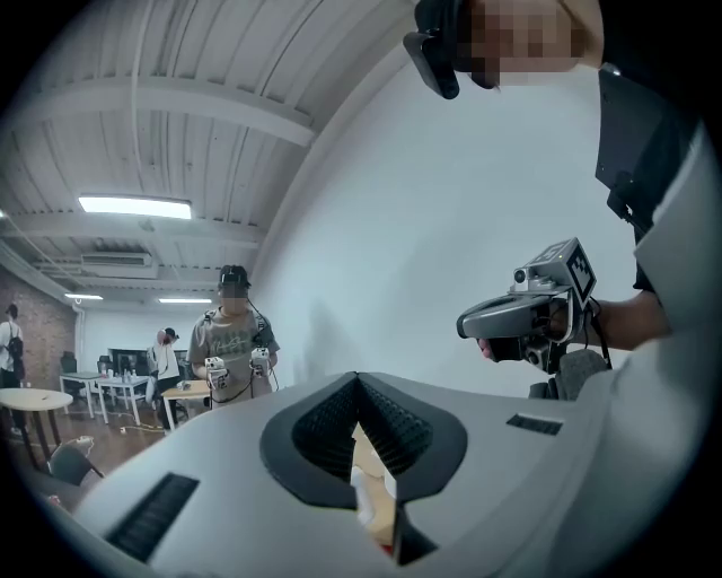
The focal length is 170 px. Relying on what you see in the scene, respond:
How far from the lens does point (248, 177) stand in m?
1.676

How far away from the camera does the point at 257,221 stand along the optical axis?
2.457 m

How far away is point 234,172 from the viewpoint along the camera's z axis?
4.997 feet

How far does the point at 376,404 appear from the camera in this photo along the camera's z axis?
0.265 ft

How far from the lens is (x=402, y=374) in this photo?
2.102 feet

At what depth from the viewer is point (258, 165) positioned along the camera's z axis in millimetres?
1579

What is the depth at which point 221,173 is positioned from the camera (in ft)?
4.778

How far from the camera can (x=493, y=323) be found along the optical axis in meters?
0.137
